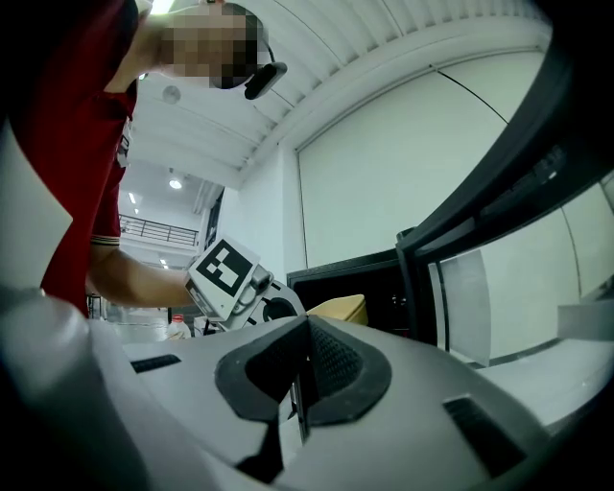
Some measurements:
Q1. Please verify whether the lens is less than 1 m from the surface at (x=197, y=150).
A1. no

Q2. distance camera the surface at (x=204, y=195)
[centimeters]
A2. 448 cm

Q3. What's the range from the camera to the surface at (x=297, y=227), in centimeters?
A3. 135 cm

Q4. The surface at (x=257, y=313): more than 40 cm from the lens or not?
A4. no

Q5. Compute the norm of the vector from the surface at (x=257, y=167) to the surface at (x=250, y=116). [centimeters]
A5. 72 cm

